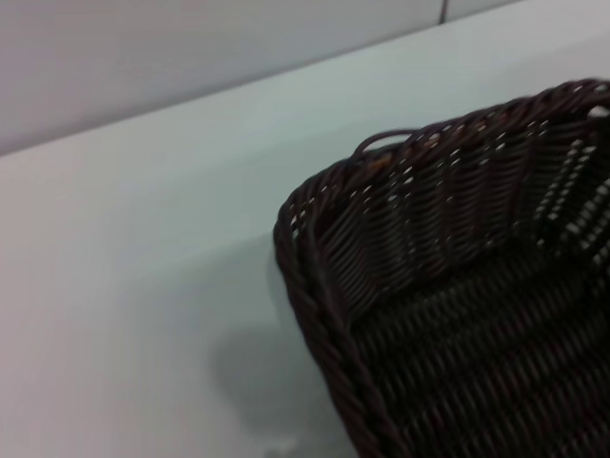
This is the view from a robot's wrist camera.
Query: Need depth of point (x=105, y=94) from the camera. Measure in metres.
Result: 0.477 m
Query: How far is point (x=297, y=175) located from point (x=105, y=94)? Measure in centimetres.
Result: 16.7 cm
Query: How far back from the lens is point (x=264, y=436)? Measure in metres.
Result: 0.368 m
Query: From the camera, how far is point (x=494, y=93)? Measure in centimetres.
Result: 50.9 cm
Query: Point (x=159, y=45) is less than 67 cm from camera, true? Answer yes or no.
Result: Yes
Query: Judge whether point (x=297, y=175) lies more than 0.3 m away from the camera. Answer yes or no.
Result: Yes
